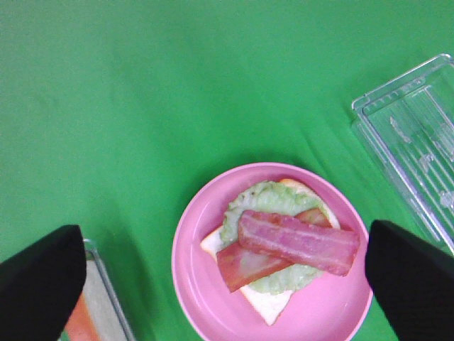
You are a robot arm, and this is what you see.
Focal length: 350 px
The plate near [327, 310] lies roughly 12 inches from the fingertips.
